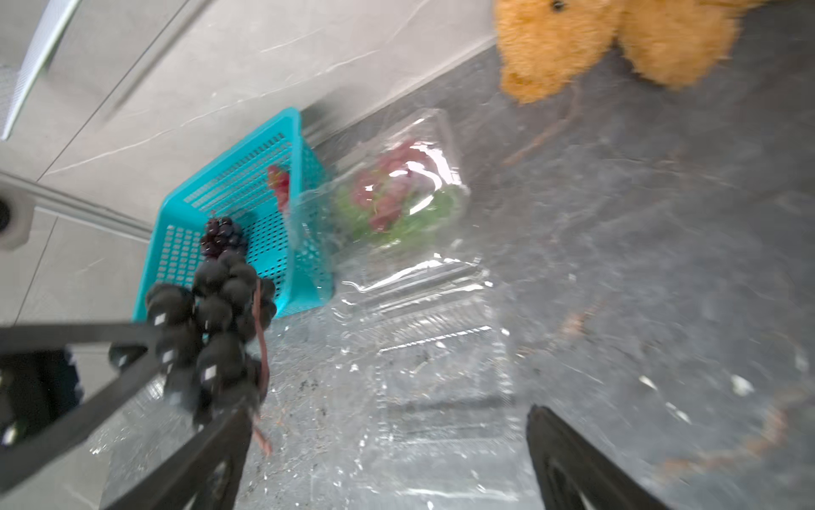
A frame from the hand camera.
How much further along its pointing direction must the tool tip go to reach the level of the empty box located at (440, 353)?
16.0 cm
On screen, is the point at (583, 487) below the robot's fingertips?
yes
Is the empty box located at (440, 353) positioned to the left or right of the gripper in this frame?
right
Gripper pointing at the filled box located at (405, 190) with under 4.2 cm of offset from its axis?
yes
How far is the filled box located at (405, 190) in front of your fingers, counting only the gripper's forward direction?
22.6 cm
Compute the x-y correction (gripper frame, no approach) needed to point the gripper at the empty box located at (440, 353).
right: 4.8 cm, down: 12.8 cm
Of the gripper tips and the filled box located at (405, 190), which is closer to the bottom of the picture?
the gripper tips
